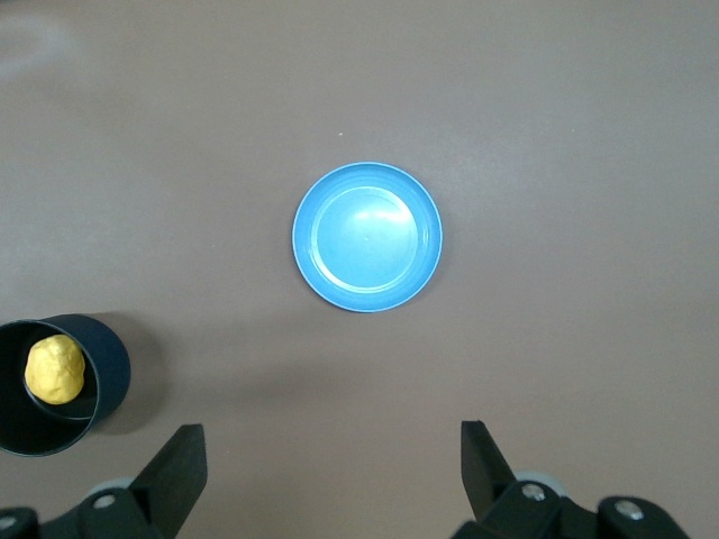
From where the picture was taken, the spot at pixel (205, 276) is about 60 cm away.
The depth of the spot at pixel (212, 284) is 60 cm.
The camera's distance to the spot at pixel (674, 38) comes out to 58 cm.
